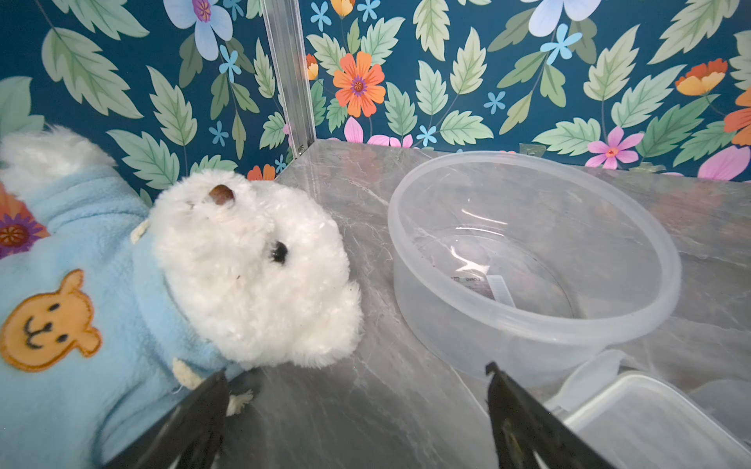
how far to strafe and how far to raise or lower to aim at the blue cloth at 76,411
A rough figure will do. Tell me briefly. Move 12 cm left and 3 cm down.
